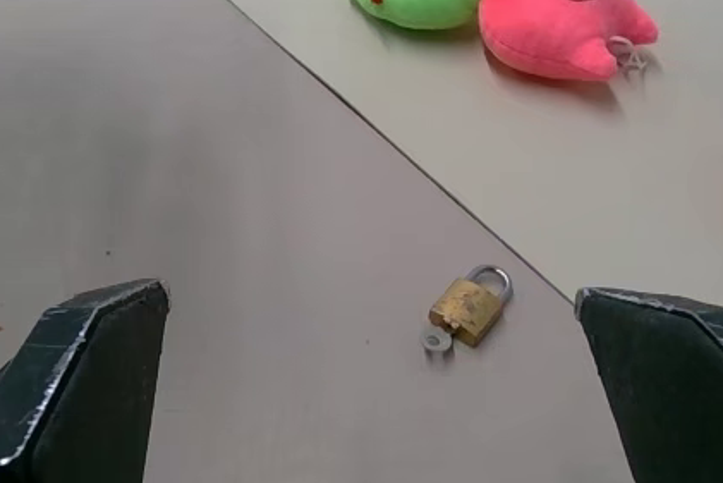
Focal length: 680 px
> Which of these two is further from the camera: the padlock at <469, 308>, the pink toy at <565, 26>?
pink toy
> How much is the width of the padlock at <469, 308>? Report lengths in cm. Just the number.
2.3
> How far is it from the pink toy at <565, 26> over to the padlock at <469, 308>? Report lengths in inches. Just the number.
7.2
